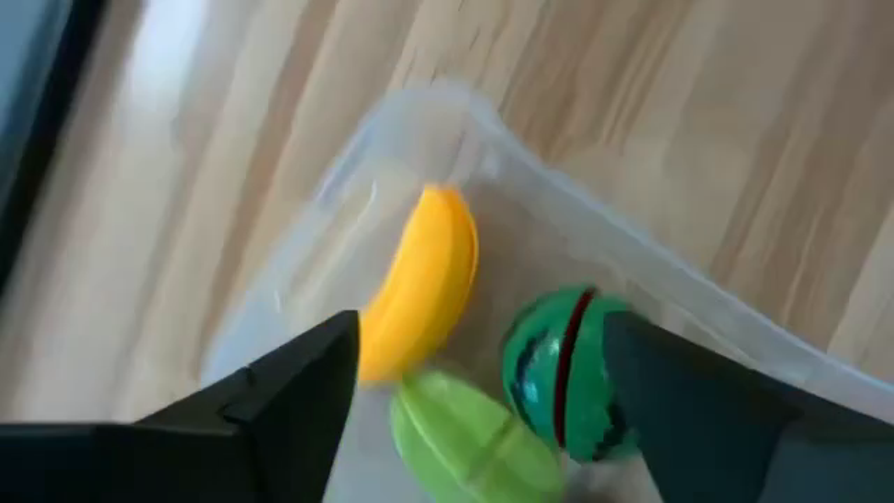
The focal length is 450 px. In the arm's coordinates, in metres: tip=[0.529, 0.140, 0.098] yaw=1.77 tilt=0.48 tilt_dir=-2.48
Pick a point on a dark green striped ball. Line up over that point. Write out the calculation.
Dark green striped ball: pixel (567, 376)
Where the gripper would land: (516, 318)
Error right in the image ≈ 0.018 m
Error up in the image ≈ -0.017 m
Image right, in the arm's axes = (cos(yaw), sin(yaw)) = (cos(1.77), sin(1.77)) = (-0.198, 0.980)
Image up, in the arm's axes = (-sin(yaw), cos(yaw)) = (-0.980, -0.198)
Move = error right * image right + error up * image up = 0.018 * (-0.198, 0.980) + (-0.017) * (-0.980, -0.198) = (0.013, 0.021) m
Target = tip + move = (0.529, 0.140) + (0.013, 0.021) = (0.542, 0.161) m
Distance to move = sqrt(0.013^2 + 0.021^2) = 0.025 m
Lined up before the move (within 0.02 m)? 0.025 >= 0.02, so no
